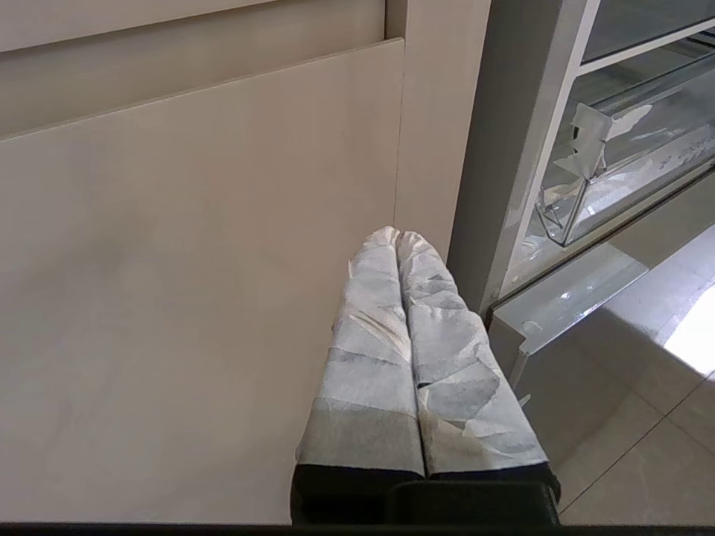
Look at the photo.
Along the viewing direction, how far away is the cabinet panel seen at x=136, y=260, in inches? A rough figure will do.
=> Roughly 10 inches
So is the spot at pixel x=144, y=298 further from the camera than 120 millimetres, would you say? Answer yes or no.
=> Yes
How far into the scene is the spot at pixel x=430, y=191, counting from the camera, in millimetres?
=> Roughly 378 millimetres
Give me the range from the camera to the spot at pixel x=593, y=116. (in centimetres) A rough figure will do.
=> Roughly 42 centimetres
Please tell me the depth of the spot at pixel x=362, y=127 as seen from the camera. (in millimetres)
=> Roughly 302 millimetres
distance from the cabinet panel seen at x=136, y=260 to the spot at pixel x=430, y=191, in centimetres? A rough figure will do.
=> Roughly 22 centimetres
